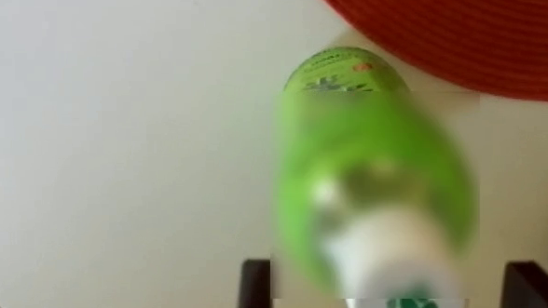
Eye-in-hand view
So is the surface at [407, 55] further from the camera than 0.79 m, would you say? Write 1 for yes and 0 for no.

0

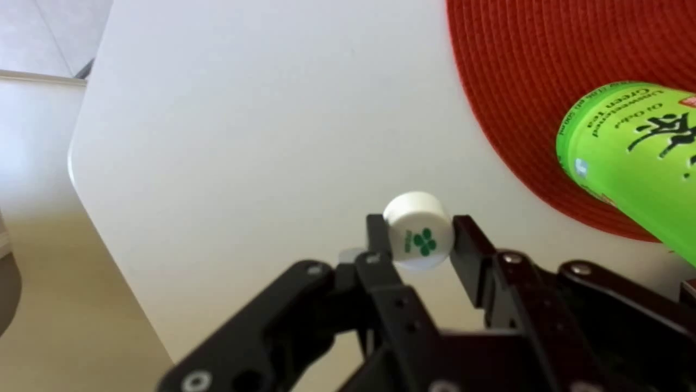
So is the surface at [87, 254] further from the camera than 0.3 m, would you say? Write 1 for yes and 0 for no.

1

